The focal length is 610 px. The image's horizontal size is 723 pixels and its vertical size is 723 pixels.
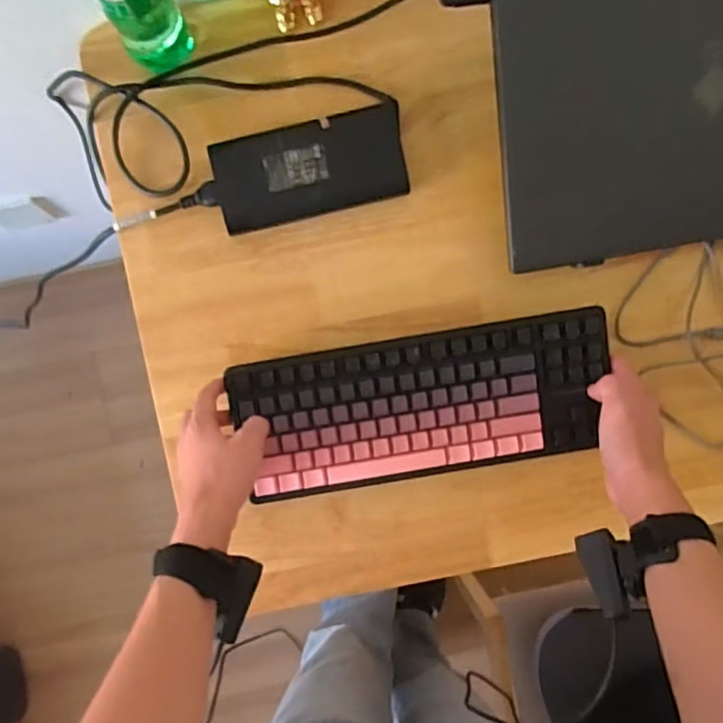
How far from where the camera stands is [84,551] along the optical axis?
136.8 cm

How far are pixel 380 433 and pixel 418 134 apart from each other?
299 millimetres

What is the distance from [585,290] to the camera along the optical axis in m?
0.620

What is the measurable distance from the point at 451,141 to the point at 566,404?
282 millimetres

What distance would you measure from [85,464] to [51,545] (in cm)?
21.0

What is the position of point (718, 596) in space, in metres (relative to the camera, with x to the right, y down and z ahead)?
(0.230, 0.152, 0.382)

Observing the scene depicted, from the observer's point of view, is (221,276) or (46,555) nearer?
(221,276)

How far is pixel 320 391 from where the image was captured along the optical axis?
1.887 ft

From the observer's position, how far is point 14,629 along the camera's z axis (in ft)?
4.354

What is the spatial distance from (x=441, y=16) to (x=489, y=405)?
373 millimetres

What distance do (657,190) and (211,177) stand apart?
454 mm

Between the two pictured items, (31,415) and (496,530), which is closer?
(496,530)

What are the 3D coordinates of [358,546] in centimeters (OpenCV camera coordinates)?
(-0.4, 18.9, 60.3)

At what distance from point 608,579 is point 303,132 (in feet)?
1.576

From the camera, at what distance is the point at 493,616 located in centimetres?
91.9

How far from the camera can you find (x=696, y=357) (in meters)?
0.593

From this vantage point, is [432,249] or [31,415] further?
[31,415]

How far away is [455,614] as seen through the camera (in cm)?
151.8

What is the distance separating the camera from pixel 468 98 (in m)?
0.641

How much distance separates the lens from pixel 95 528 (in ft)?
4.510

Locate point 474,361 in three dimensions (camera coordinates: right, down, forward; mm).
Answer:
(105, 4, 578)
